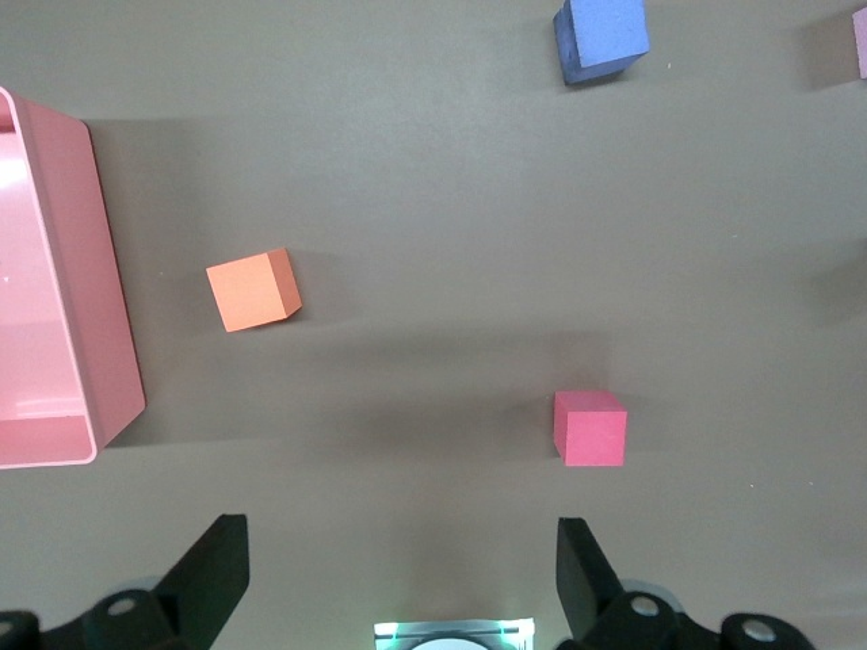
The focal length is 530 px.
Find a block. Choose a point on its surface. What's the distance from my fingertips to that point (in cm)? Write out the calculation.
Where the fingertips would meet: pixel (404, 529), depth ≈ 16.4 cm
Block: pixel (254, 287), depth ≈ 47.9 cm
Ahead = object depth − fingertip depth = 47.9 − 16.4 = 31.5 cm
Right of the fingertips ≈ -15.8 cm
Down from the fingertips ≈ -10.2 cm
Total distance = √(ahead² + right² + down²) = √(31.5² + (-15.8)² + (-10.2)²) = 36.7 cm
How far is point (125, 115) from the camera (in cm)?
50.3
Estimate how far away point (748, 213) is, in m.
0.525
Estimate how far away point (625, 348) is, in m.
0.557
